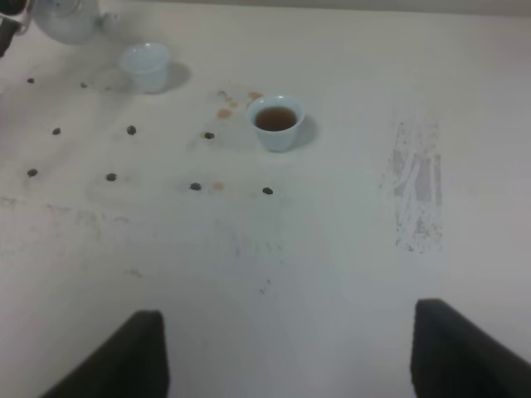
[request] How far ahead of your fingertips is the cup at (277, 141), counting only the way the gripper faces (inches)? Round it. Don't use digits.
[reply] Fifteen inches
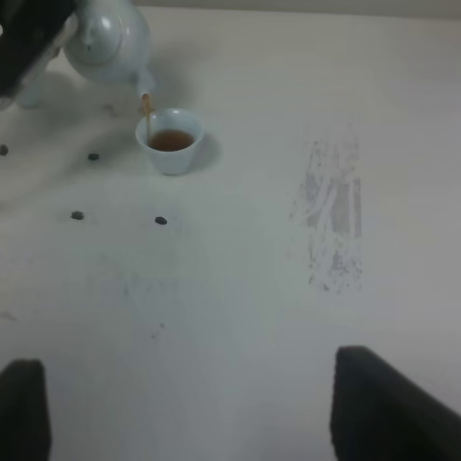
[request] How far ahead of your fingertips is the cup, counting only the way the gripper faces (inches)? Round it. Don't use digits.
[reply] Fifteen inches
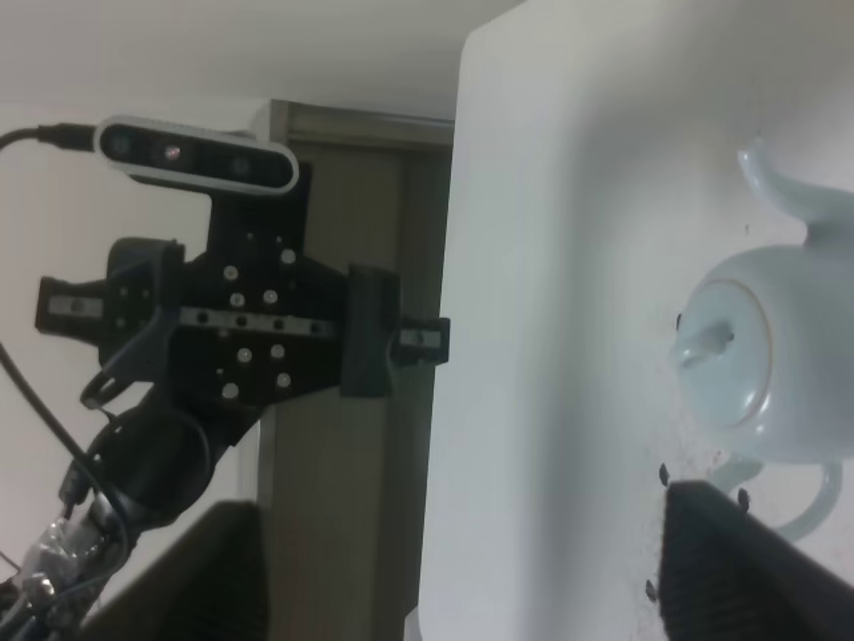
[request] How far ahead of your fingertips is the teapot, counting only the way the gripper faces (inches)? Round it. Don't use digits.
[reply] Five inches
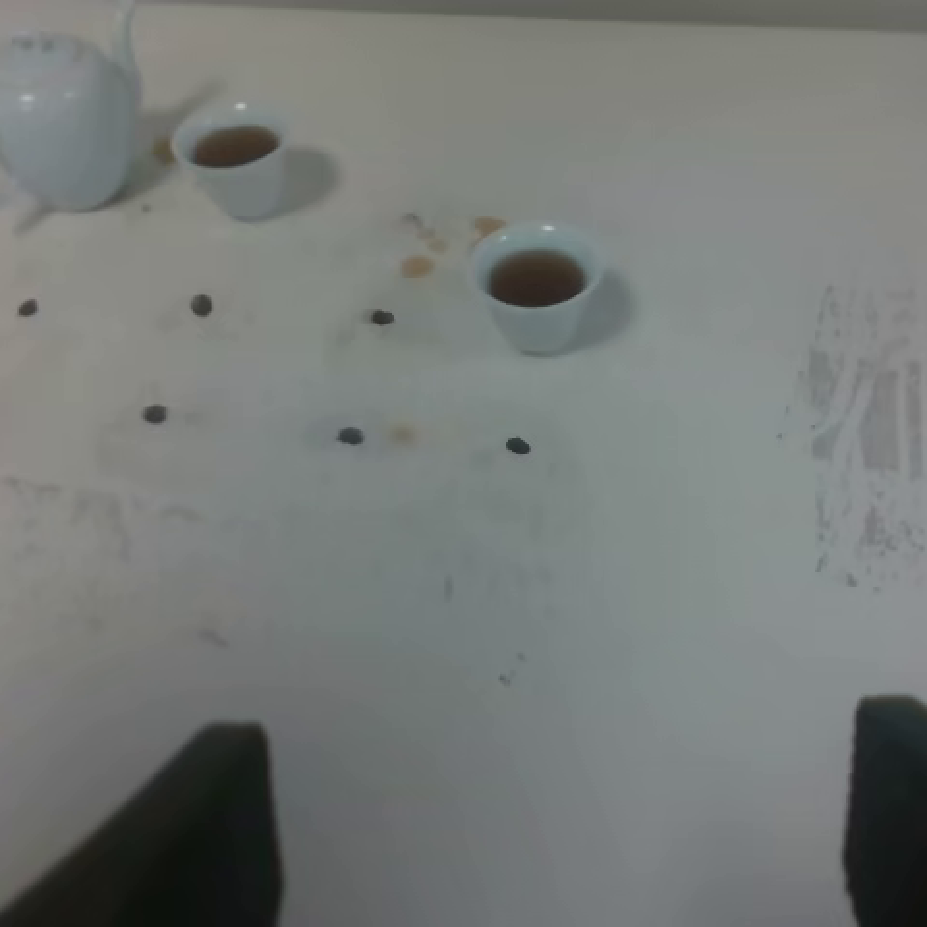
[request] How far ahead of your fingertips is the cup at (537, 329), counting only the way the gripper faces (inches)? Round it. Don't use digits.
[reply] Fifteen inches
